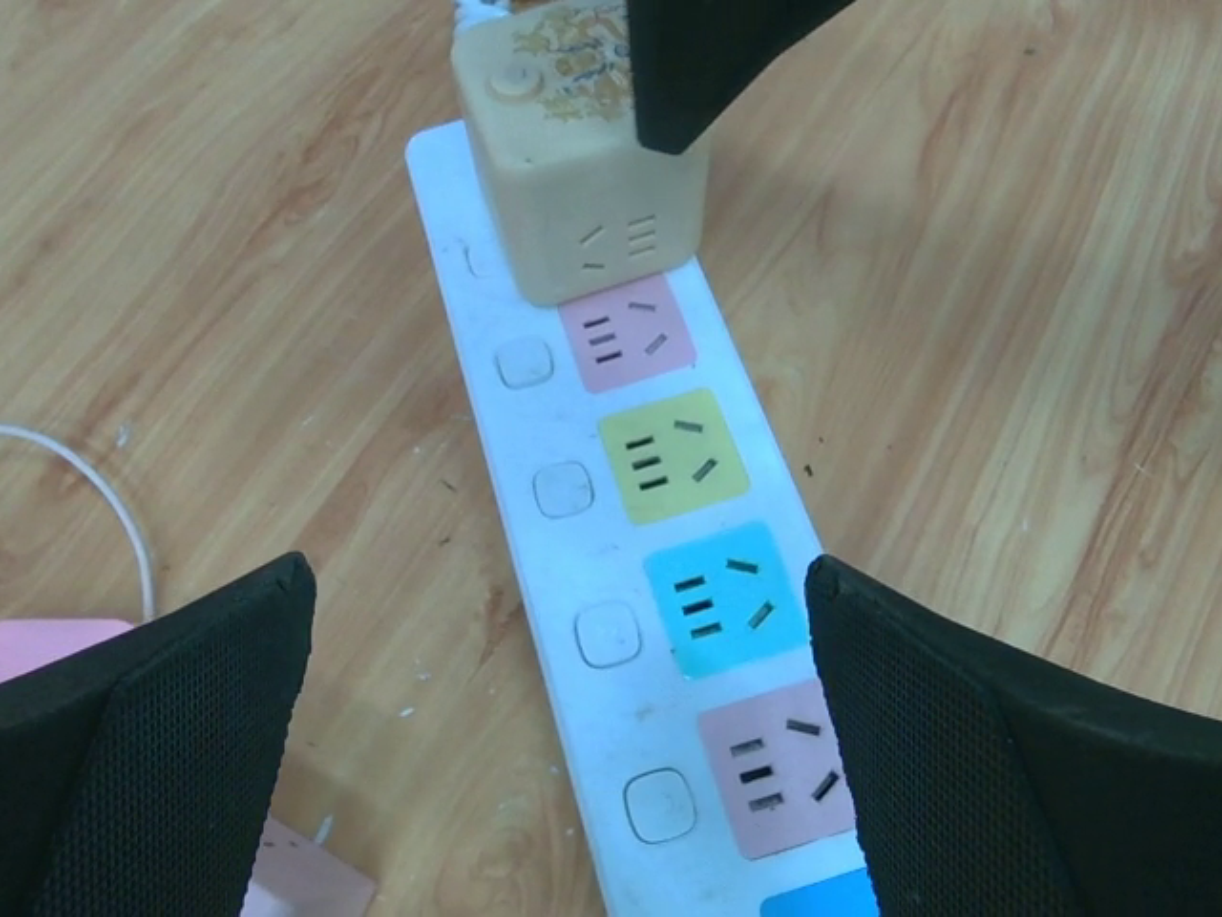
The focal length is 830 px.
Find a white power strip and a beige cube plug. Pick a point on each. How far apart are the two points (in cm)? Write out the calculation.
White power strip: at (661, 535), depth ≈ 21.7 cm
Beige cube plug: at (594, 199), depth ≈ 20.9 cm
Gap across the image ≈ 8.8 cm
Depth gap = 21.7 − 20.9 = 0.8 cm
Distance = √(gap across the image² + depth gap²) = √(8.8² + 0.8²) = 8.8 cm
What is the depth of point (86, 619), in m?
0.259
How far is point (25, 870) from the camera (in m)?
0.071
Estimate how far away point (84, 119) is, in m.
0.350
